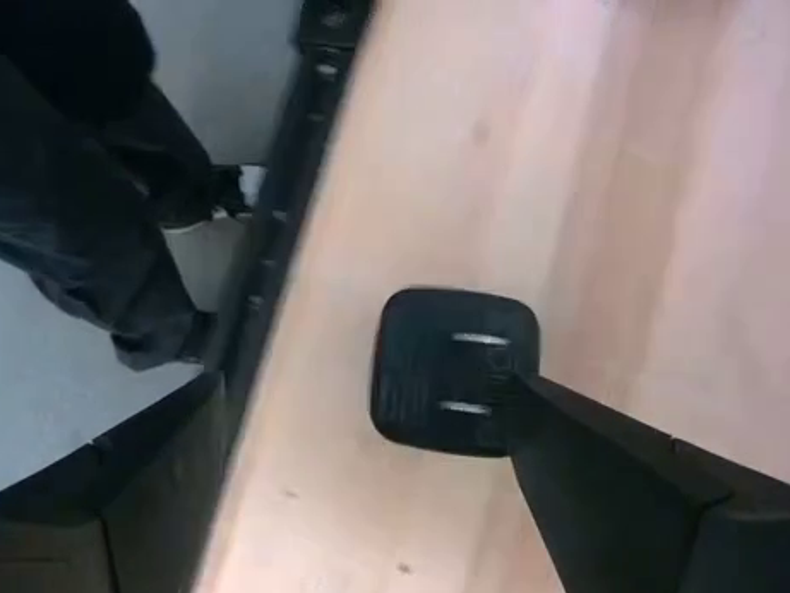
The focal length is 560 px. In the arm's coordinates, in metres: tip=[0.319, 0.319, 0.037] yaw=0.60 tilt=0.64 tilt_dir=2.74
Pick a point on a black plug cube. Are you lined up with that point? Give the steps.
Black plug cube: pixel (453, 371)
Where the gripper would land if lowered straight down: (387, 402)
Offset right in the image ~ 0.014 m
Offset up in the image ~ 0.006 m
Image right, in the arm's axes = (cos(yaw), sin(yaw)) = (cos(0.60), sin(0.60)) = (0.825, 0.565)
Image up, in the arm's axes = (-sin(yaw), cos(yaw)) = (-0.565, 0.825)
Move = offset right * image right + offset up * image up = 0.014 * (0.825, 0.565) + 0.006 * (-0.565, 0.825) = (0.008, 0.013) m
Goal = tip + move = (0.319, 0.319) + (0.008, 0.013) = (0.327, 0.332) m
Distance to move = sqrt(0.008**2 + 0.013**2) = 0.015 m
Lined up (within 0.02 m)? 0.015 < 0.02, so yes
